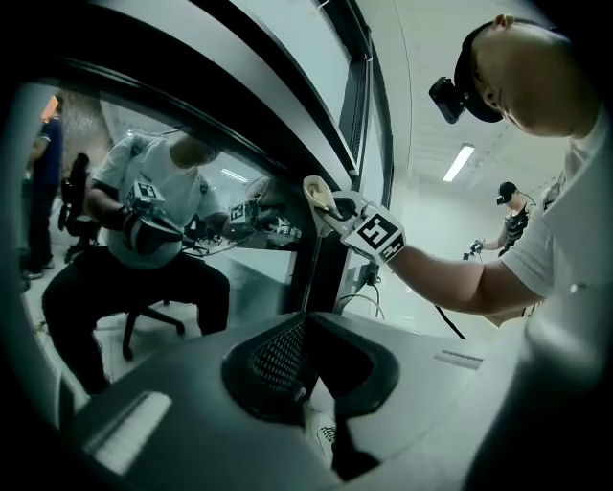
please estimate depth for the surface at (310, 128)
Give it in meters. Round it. Approximately 0.21 m
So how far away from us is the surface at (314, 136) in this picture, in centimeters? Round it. Approximately 22 cm
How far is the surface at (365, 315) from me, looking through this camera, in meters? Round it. Approximately 0.44 m
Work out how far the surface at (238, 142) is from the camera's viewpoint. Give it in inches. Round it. Approximately 8 in
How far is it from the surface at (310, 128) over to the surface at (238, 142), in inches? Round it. Approximately 5 in
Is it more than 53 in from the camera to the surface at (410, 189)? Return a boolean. True
